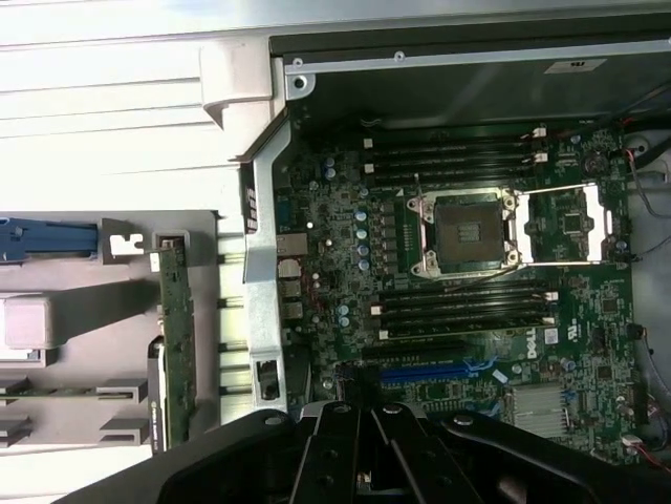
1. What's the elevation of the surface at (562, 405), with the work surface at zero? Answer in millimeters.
It's 15 mm up.
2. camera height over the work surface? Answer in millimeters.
The camera is at 367 mm.
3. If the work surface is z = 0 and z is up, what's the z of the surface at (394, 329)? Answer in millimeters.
Its height is 27 mm.
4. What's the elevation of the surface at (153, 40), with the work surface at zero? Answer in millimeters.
Its height is 0 mm.
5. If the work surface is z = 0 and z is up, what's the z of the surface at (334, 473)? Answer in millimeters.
It's 291 mm up.
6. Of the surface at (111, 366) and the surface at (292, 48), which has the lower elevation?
It's the surface at (111, 366).
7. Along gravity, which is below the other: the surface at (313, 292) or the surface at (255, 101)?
It's the surface at (313, 292).
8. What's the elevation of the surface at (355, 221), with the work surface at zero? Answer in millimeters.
Its height is 17 mm.
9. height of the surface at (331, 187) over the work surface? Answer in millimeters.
Its height is 17 mm.
